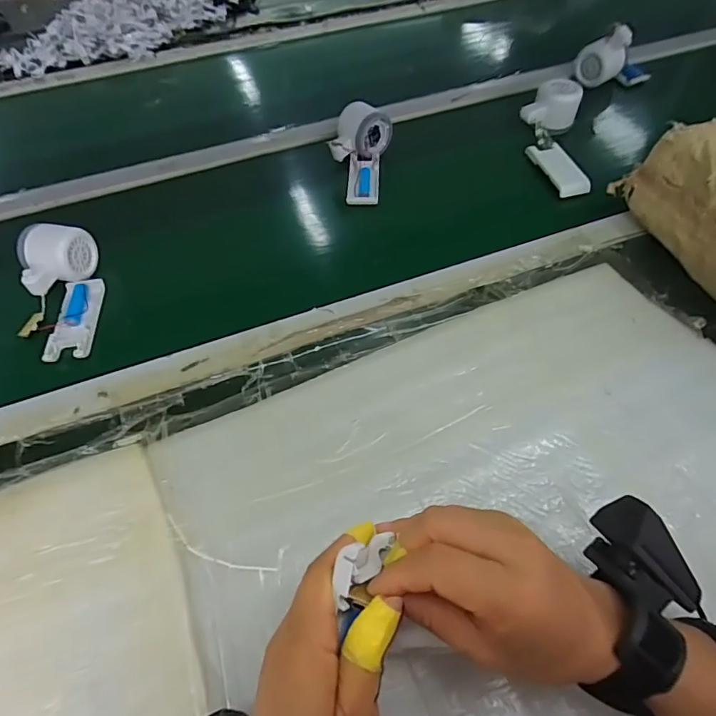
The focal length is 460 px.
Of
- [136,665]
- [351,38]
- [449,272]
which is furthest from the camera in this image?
[351,38]

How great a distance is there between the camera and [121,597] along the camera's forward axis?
32.1 cm

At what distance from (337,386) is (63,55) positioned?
846mm

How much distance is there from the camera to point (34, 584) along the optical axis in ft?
1.063

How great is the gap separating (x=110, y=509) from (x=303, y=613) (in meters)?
0.211

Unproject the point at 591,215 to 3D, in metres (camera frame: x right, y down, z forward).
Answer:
(0.272, -0.166, 0.536)

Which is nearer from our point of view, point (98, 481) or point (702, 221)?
point (98, 481)

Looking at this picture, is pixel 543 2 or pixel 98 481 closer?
pixel 98 481

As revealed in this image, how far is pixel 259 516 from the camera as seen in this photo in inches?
14.30

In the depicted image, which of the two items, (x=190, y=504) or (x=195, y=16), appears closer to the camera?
(x=190, y=504)

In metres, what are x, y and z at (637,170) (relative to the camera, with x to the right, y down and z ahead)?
(0.301, -0.202, 0.497)

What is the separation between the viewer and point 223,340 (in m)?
0.462

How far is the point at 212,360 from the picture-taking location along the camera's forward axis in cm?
44.7

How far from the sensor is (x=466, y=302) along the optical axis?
468mm

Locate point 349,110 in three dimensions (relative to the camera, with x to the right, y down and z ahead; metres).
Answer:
(-0.011, -0.327, 0.610)

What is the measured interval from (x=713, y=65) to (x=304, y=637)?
1458 mm

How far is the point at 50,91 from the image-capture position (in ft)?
2.558

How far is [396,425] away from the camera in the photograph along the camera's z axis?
39.9cm

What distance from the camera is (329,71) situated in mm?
780

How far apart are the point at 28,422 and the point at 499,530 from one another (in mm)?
408

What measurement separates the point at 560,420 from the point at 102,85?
2.972ft

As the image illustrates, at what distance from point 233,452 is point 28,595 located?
16.6 cm

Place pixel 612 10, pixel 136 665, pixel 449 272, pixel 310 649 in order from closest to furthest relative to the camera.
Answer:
1. pixel 310 649
2. pixel 136 665
3. pixel 449 272
4. pixel 612 10
